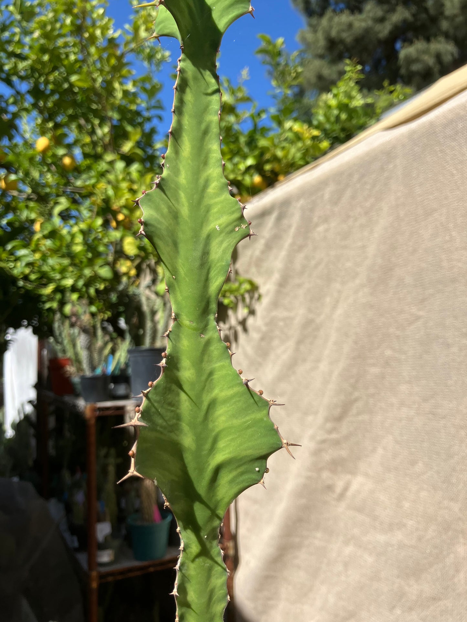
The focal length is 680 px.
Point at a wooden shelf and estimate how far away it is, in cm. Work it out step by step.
Position in the image: (129, 565)
Opposite edges: (82, 568), (175, 561)
Size in the image = √((175 - 82)² + (568 - 561)²) = 93 px
Actual size ≈ 30.4 cm
Distance from the camera = focal length · actual size / size in the image = 680 · 30.4 / 93 = 222.3 cm
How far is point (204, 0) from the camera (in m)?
1.337
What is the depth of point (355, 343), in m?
1.689
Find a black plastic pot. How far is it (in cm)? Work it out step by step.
Position in the image: (144, 367)
Opposite edges: (134, 395), (149, 348)
Size in the image = √((149 - 134)² + (395 - 348)²) = 49 px
Actual size ≈ 15.8 cm
Distance from the camera = focal length · actual size / size in the image = 680 · 15.8 / 49 = 219.3 cm
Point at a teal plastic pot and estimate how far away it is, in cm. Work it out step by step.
Position in the image: (149, 536)
Opposite edges: (143, 561), (162, 510)
Size in the image = √((162 - 143)² + (561 - 510)²) = 54 px
Actual size ≈ 17.9 cm
Distance from the camera = focal length · actual size / size in the image = 680 · 17.9 / 54 = 225.4 cm
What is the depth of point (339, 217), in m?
1.765
